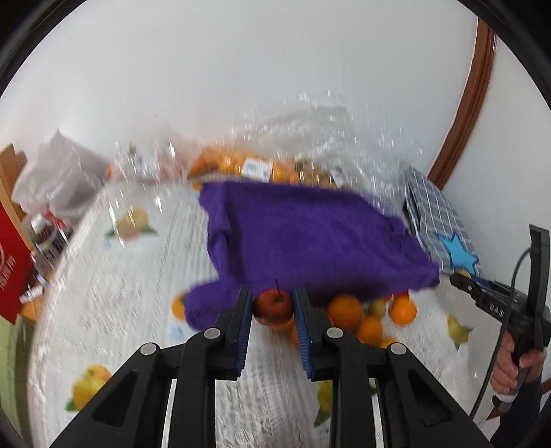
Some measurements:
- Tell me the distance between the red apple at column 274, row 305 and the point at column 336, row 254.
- ~8.3 inches
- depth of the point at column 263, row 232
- ~12.0 inches
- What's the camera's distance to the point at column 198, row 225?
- ~11.6 inches
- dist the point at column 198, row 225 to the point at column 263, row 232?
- ~3.8 inches
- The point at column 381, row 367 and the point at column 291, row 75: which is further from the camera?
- the point at column 291, row 75
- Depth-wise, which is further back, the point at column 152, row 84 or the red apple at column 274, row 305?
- the point at column 152, row 84
